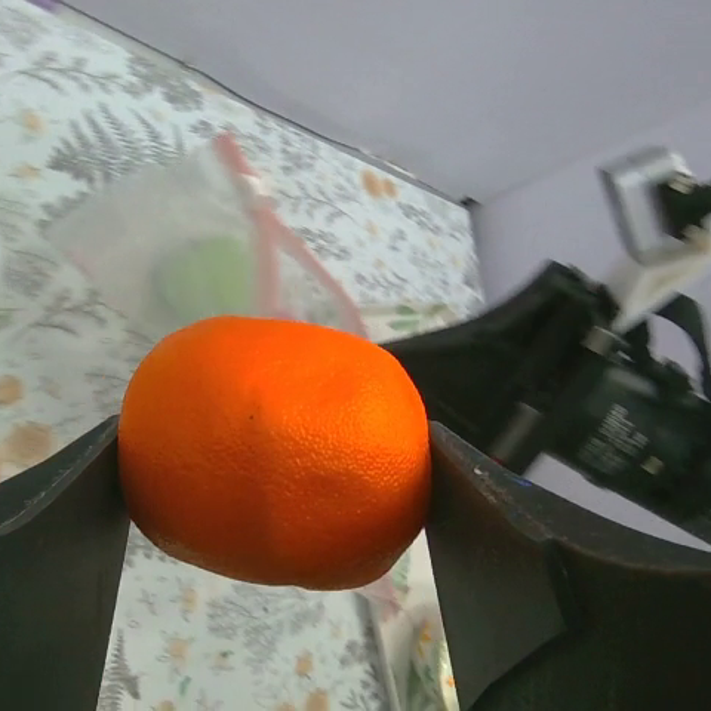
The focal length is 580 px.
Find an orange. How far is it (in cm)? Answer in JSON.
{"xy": [273, 454], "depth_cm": 10.8}
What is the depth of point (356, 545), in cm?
11.1
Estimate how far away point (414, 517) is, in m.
0.12
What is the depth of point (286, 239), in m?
0.61
